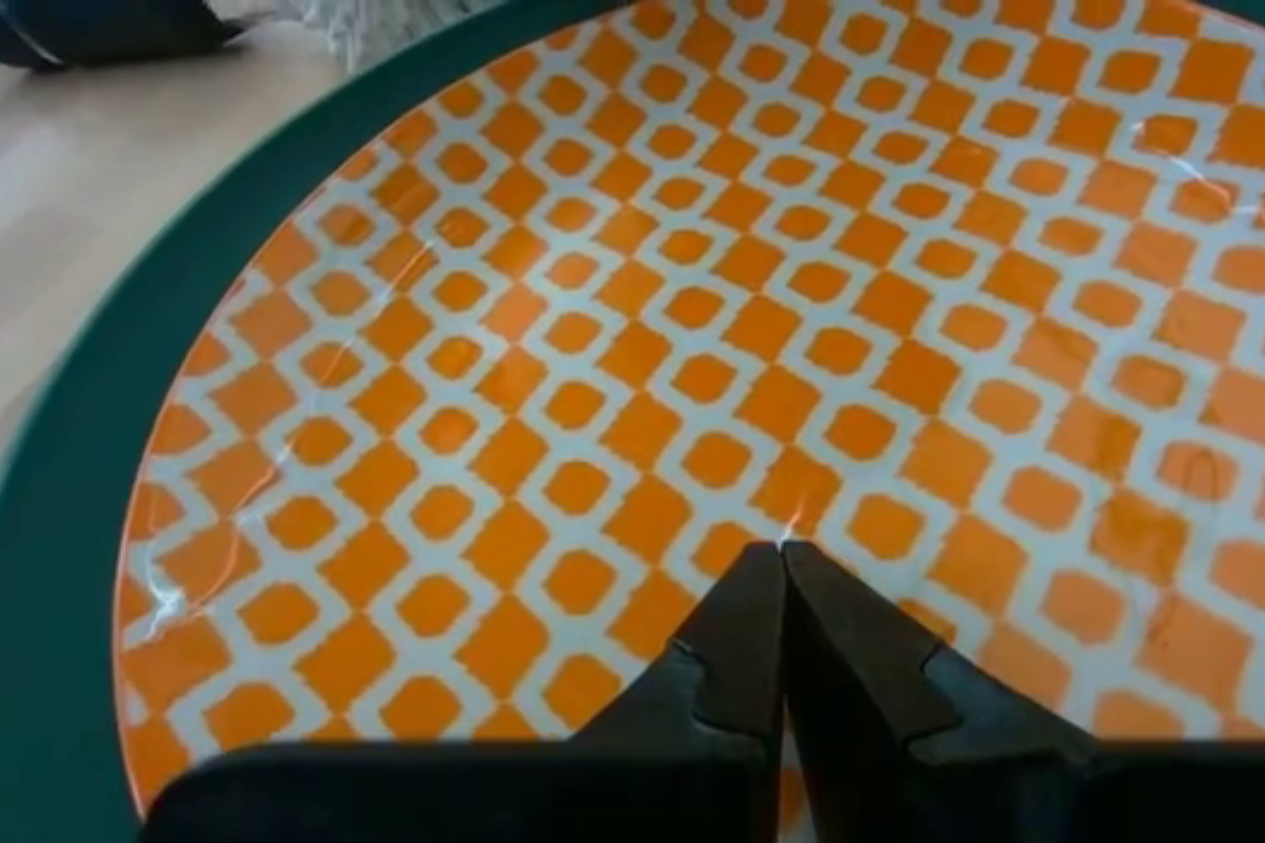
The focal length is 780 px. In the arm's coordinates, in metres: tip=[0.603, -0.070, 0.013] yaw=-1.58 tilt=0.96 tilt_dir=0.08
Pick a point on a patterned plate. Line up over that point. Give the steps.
Patterned plate: pixel (965, 287)
Spot straight below the gripper: (790, 611)
Gap right in the image ≈ 0.036 m
Gap up in the image ≈ 0.059 m
Image right, in the arm's axes = (cos(yaw), sin(yaw)) = (cos(-1.58), sin(-1.58)) = (-0.009, -1.000)
Image up, in the arm's axes = (-sin(yaw), cos(yaw)) = (1.000, -0.009)
Move = gap right × image right + gap up × image up = 0.036 × (-0.009, -1.000) + 0.059 × (1.000, -0.009) = (0.059, -0.037) m
Target = tip + move = (0.603, -0.070) + (0.059, -0.037) = (0.662, -0.107) m
Length of the move = √(0.059² + (-0.037)²) = 0.070 m
Lined up before the move (within 0.02 m)? 0.070 ≥ 0.02, so no
